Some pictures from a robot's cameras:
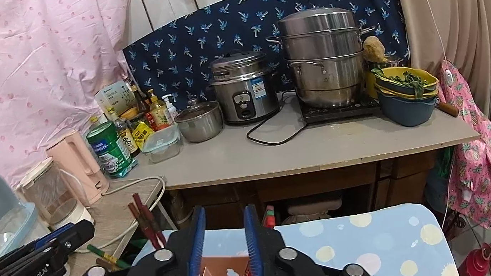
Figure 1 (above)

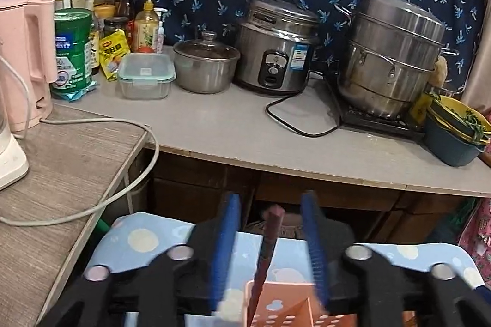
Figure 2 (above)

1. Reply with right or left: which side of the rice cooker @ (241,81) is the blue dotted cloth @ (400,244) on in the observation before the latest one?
Right.
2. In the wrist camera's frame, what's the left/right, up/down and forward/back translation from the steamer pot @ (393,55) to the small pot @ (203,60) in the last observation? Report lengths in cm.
Left by 49.1cm / down by 1.4cm / forward by 3.6cm.
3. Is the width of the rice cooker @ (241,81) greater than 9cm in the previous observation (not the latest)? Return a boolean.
True
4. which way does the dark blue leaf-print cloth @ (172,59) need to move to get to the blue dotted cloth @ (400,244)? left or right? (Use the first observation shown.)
Right.
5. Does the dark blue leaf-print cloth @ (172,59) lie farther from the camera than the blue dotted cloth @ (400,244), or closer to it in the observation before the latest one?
Farther.
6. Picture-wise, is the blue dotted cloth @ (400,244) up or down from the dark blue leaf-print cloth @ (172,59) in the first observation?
Down.
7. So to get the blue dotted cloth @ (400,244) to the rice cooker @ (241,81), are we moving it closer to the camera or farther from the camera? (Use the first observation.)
Farther.
